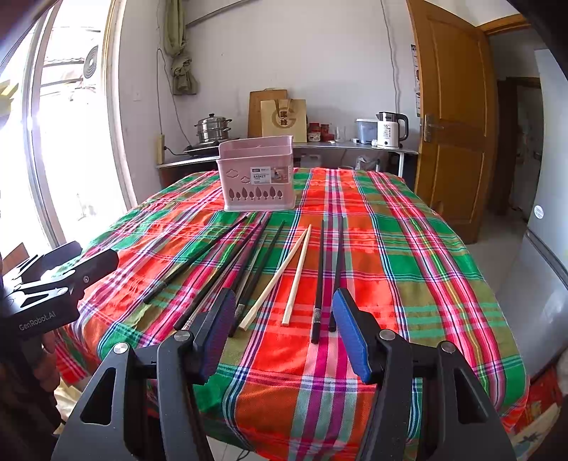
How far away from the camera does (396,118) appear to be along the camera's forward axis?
104.9 cm

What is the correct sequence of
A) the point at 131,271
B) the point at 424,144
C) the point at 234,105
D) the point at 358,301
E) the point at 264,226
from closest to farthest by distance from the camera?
the point at 358,301
the point at 131,271
the point at 264,226
the point at 424,144
the point at 234,105

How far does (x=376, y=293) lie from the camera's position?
0.218m

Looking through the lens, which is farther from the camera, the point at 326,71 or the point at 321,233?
the point at 326,71

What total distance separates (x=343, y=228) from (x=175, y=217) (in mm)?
335

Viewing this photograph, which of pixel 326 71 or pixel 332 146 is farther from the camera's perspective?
pixel 326 71

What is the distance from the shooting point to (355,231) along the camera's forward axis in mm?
332

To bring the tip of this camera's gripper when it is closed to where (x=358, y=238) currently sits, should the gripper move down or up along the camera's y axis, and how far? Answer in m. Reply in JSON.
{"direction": "up", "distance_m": 0.037}

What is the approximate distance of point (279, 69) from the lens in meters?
1.366

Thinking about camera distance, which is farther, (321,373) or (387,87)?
(387,87)

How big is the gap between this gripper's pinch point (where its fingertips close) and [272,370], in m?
0.072

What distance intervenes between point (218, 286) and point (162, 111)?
172.6 centimetres

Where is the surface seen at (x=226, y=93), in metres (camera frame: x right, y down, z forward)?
(-0.473, -1.229, 1.512)

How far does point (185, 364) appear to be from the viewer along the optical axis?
0.060 meters

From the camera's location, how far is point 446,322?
0.163m

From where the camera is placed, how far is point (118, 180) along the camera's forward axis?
116.0 cm

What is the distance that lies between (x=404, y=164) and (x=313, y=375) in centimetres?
142.7

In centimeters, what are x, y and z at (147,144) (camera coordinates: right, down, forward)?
(-98.5, -68.6, 127.2)

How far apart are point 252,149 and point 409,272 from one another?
14.22 inches

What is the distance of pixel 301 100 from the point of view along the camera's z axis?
1.255m

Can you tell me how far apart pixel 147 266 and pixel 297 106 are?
139.5 centimetres

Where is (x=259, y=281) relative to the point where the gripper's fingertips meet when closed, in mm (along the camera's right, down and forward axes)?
(-28, 14, 122)

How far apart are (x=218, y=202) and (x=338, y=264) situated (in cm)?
32.5

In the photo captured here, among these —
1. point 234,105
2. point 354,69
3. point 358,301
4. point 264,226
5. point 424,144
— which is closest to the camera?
point 358,301

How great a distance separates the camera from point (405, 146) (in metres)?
1.195

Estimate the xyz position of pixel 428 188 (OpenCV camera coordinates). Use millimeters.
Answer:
(996, -337, 1227)

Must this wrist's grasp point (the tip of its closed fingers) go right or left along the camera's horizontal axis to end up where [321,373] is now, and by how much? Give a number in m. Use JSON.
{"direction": "right", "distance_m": 0.029}
